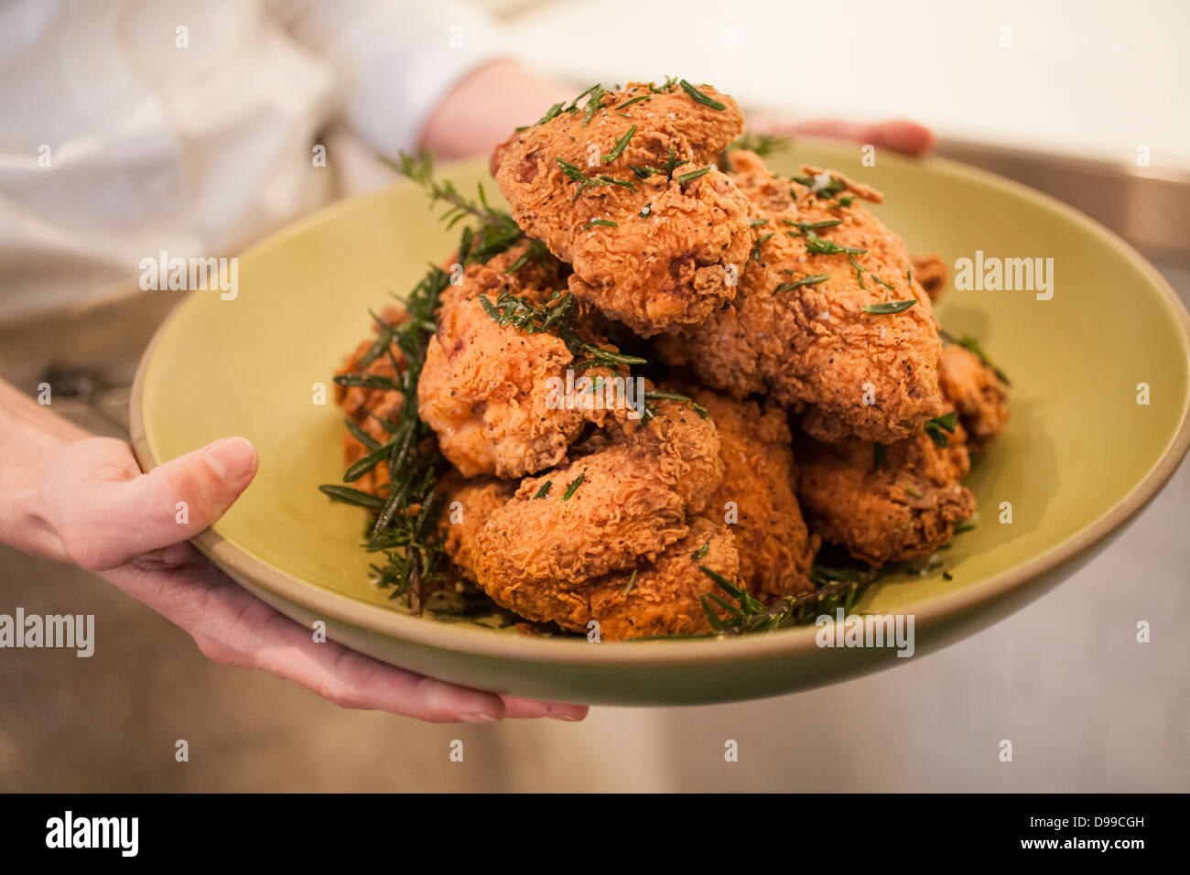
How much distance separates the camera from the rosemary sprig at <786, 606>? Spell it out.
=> Thirty-six centimetres.
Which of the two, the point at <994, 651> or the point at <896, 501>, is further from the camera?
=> The point at <994, 651>.
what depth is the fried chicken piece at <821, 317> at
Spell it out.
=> Thirty-seven centimetres.
